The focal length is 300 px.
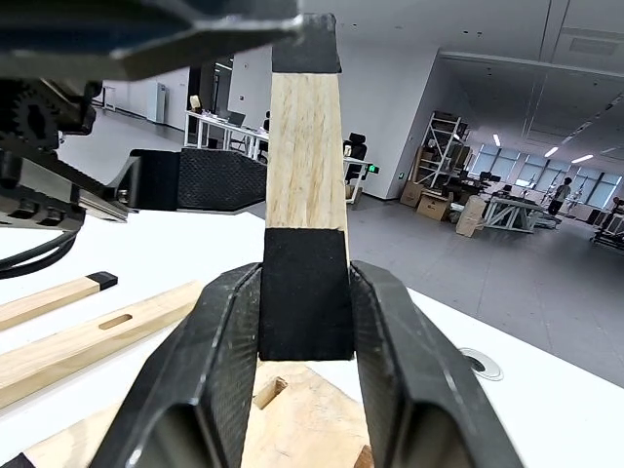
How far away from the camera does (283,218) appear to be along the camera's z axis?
0.097m

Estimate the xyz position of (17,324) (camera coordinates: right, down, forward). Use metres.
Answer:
(-0.274, 0.067, 0.276)

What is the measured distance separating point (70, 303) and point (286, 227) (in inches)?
13.74

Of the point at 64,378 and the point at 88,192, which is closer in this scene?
the point at 88,192

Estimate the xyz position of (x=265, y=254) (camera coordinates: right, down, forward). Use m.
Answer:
(-0.013, 0.000, 0.092)

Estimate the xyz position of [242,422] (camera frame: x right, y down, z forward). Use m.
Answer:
(-0.016, 0.042, 0.073)

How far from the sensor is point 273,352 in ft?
0.279

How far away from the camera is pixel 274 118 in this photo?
0.108 m

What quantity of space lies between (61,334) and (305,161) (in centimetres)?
28.7

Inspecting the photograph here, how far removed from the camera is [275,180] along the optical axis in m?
0.102

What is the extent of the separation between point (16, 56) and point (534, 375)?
539mm

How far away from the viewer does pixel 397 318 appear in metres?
0.064

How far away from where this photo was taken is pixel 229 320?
65mm

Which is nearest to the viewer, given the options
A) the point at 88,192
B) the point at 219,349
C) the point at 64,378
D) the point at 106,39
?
the point at 219,349

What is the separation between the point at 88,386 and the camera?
0.241 metres

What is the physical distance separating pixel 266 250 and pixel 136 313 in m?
0.276

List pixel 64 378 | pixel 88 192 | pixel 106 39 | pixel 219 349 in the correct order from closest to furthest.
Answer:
1. pixel 219 349
2. pixel 106 39
3. pixel 88 192
4. pixel 64 378

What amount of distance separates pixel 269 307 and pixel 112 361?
0.259m

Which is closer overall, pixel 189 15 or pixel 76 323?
pixel 189 15

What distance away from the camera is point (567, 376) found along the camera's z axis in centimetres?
40.3

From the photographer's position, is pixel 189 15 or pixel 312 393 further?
pixel 312 393

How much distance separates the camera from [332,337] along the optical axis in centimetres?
8.7

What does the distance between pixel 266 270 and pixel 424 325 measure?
47 mm
